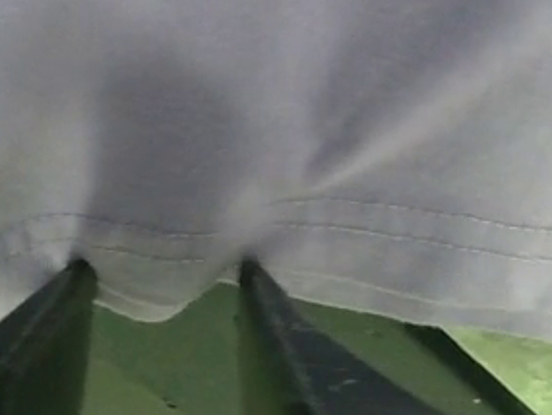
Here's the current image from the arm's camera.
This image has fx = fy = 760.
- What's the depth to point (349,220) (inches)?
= 5.4
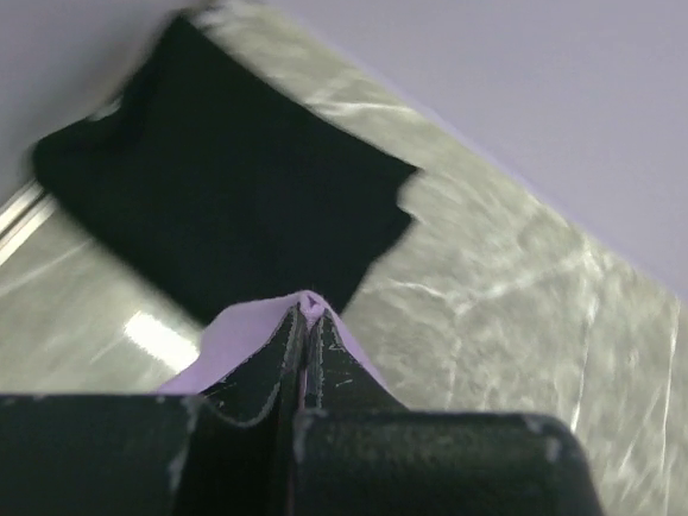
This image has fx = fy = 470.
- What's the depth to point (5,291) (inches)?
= 12.6
